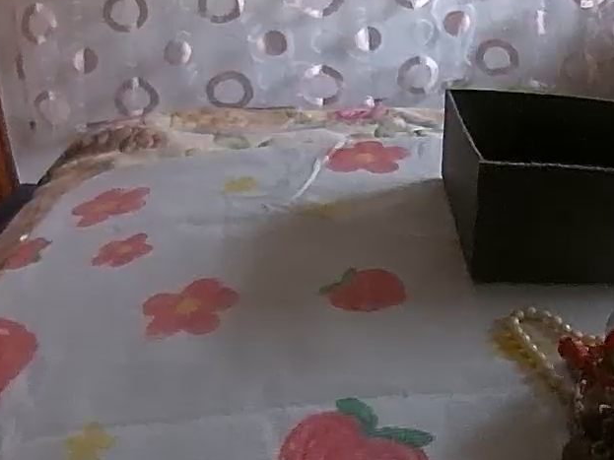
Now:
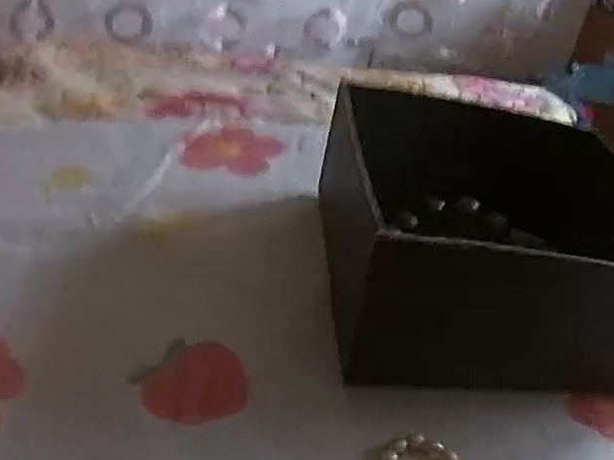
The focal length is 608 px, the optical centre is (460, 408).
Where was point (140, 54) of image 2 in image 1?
[250, 115]
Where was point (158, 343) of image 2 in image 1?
[335, 271]
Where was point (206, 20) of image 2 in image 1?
[303, 80]
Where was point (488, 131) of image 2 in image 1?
[562, 115]
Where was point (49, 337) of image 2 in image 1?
[250, 274]
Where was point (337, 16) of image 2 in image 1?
[427, 62]
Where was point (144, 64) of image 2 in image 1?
[255, 123]
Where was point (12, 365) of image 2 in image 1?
[224, 292]
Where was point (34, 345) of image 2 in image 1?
[240, 279]
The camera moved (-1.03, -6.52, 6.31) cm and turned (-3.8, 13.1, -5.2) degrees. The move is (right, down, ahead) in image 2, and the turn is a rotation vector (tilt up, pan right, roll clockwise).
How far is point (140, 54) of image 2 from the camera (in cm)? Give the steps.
Match in image 1: (250, 115)
Lens distortion: too large to triangulate
Estimated depth ≈ 97.2 cm
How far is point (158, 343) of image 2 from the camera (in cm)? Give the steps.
Match in image 1: (335, 271)
Lens distortion: too large to triangulate
Estimated depth ≈ 17.9 cm
